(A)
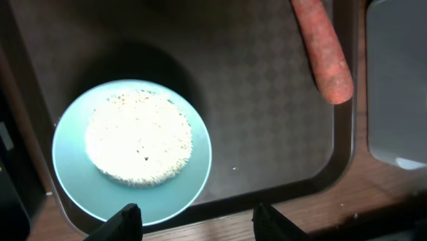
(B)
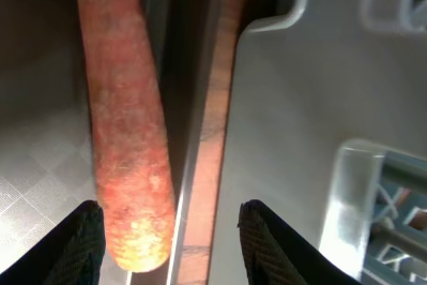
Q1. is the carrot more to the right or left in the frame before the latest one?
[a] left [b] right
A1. b

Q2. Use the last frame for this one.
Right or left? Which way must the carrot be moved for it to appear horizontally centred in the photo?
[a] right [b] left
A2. a

